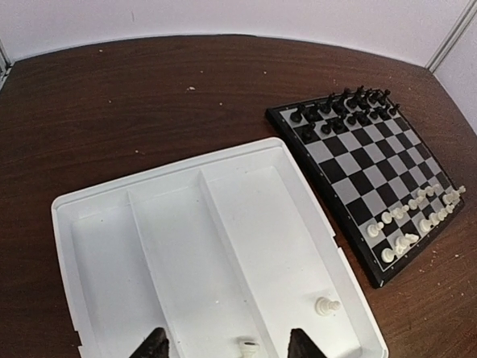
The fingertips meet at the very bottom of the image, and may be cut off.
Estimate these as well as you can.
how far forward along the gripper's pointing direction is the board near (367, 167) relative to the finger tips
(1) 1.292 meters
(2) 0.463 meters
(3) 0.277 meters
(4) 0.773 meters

3

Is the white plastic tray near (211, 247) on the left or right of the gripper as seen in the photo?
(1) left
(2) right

1

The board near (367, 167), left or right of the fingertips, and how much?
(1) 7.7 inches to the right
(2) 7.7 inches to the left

1

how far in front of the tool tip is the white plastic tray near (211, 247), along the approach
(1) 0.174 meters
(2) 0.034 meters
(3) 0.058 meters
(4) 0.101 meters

1

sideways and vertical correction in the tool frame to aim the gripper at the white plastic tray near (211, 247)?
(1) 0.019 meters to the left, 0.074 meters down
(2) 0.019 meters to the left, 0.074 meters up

1

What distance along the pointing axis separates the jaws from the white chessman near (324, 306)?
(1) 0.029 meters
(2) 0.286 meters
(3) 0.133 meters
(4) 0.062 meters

3

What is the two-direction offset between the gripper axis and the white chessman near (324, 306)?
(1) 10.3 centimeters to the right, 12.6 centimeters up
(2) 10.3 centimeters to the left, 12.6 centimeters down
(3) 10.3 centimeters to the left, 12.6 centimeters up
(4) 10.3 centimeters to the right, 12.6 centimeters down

4

